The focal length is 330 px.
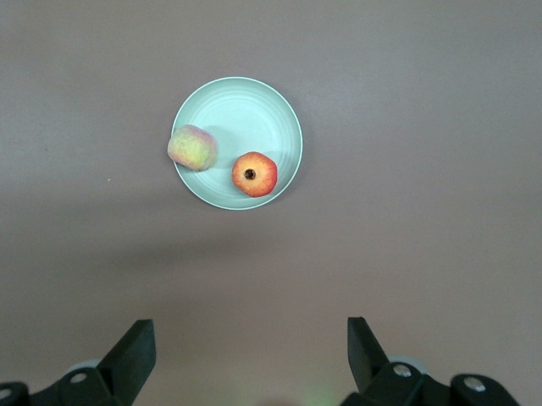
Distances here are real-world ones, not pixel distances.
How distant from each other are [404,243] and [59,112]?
2.172 feet

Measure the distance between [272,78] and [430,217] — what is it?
385 millimetres

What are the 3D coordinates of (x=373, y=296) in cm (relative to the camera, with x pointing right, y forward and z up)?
(19.5, 63.7, -18.0)

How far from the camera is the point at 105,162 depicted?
579 millimetres

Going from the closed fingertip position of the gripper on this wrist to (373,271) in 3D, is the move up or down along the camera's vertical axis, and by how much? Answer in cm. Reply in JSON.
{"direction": "down", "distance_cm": 7.0}

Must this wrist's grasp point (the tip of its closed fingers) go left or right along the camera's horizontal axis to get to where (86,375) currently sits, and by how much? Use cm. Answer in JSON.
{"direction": "left", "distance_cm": 4.9}

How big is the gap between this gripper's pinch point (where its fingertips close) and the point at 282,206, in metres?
0.441

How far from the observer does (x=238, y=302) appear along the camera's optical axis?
2.076ft

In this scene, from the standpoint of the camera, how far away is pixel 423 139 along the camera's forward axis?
1.910ft

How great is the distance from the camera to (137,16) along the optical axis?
1.759 feet

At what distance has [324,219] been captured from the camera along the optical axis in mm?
606

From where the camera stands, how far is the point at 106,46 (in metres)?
0.544

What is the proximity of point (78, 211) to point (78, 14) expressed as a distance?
332 millimetres

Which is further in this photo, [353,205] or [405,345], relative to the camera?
[405,345]

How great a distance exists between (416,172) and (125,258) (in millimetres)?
560

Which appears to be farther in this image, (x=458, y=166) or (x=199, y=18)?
(x=458, y=166)

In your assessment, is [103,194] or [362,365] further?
[103,194]

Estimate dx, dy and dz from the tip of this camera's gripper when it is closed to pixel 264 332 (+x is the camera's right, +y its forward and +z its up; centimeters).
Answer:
(-0.6, 48.2, -19.5)

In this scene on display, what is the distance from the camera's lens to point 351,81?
0.562 meters

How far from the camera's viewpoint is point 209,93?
545 millimetres

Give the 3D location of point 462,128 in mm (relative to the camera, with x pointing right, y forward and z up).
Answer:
(339, 580, 135)

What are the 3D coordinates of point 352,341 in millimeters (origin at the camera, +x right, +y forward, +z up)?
(34, 138, -58)

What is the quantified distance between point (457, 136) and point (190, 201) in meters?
0.495

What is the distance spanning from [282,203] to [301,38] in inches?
11.18

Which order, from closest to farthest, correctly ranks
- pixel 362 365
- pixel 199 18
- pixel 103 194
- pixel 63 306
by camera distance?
pixel 362 365 → pixel 199 18 → pixel 103 194 → pixel 63 306

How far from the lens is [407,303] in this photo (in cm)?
64.1

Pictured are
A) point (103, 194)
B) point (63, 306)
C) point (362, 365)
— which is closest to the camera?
point (362, 365)
